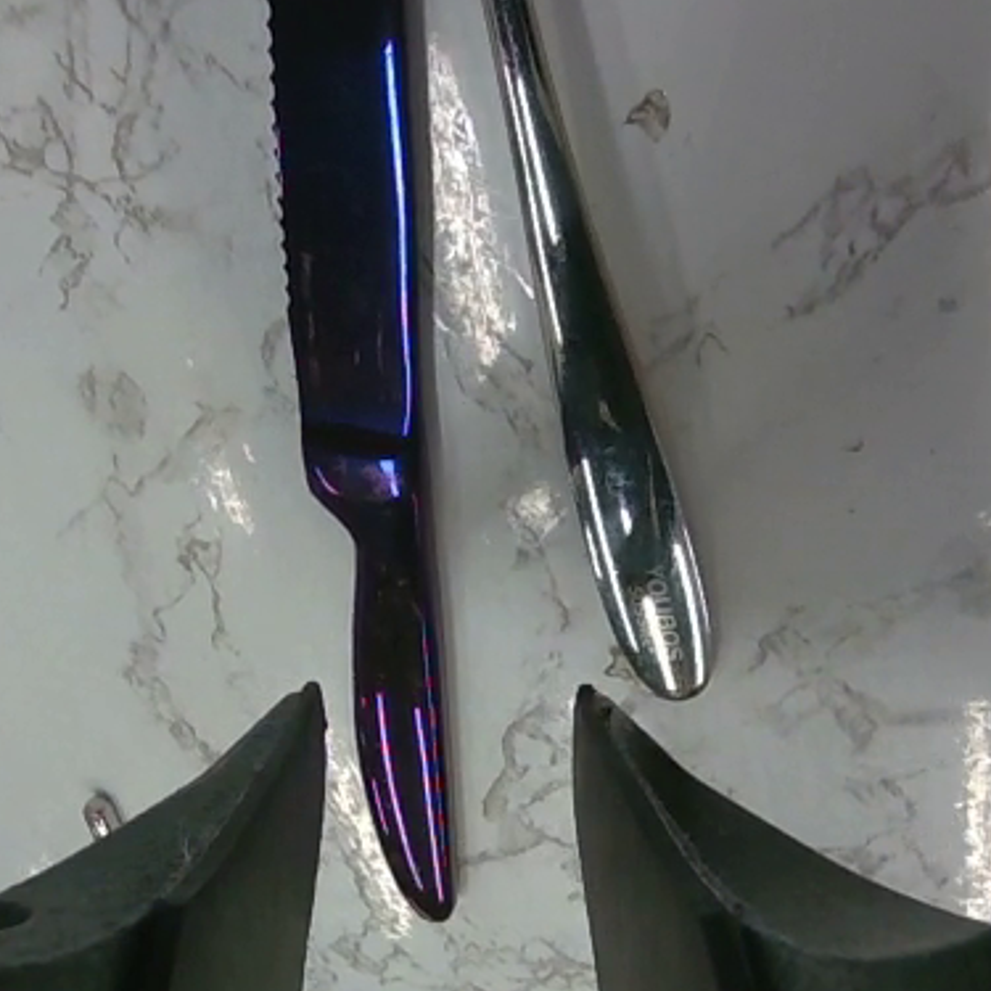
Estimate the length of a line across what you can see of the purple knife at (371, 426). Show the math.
Real size ≈ 1.9 cm
Edges: (301, 430), (423, 424)
Apparent size = √((423 − 301)² + (430 − 424)²) = 122 px
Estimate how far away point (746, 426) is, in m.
0.14
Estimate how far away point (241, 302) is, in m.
0.15
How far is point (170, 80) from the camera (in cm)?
13.6
